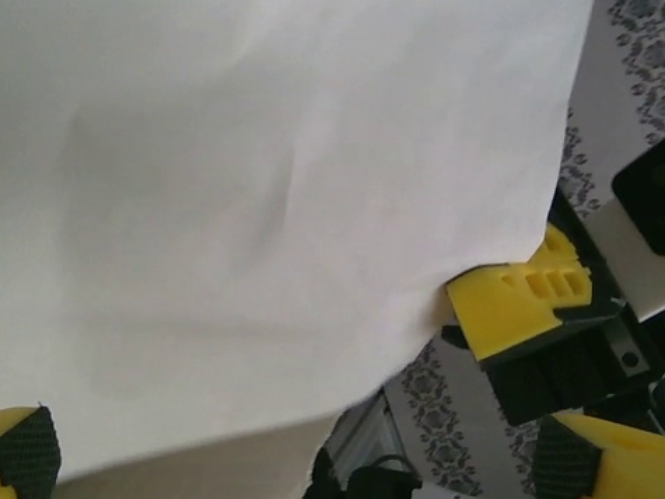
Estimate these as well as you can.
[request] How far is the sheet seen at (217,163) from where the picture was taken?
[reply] ~14.5cm.
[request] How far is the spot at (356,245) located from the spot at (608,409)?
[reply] ~15.8cm.
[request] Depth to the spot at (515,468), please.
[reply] ~82.7cm.
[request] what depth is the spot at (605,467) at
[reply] ~7.9cm.
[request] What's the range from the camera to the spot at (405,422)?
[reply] ~89.2cm.
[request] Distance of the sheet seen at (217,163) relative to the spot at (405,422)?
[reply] ~81.7cm.
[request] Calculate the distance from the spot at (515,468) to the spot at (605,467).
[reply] ~83.3cm.
